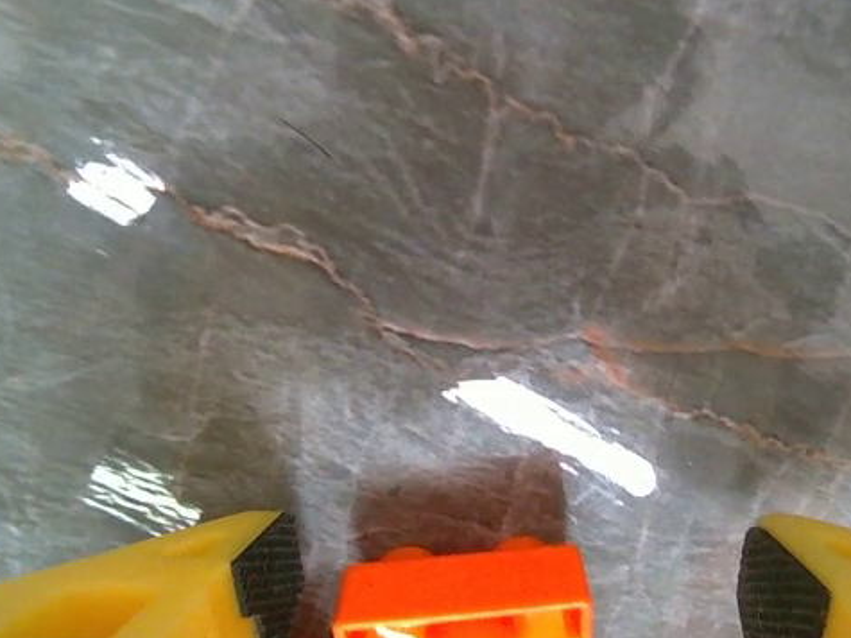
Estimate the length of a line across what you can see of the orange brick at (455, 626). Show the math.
Physical size ≈ 3.1 cm
Endpoints: (334, 626), (593, 626)
Apparent size = 593 − 334 = 259 px
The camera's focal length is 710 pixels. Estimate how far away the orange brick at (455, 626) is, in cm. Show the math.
Depth = focal length × physical size ÷ apparent size = 710 × 3.1 ÷ 259 = 8.5 cm
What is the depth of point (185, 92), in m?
0.071
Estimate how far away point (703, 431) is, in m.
0.094
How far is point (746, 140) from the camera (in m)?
0.078
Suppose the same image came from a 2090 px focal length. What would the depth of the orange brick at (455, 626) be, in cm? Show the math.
Depth = focal length × physical size ÷ apparent size = 2090 × 3.1 ÷ 259 = 25.0 cm
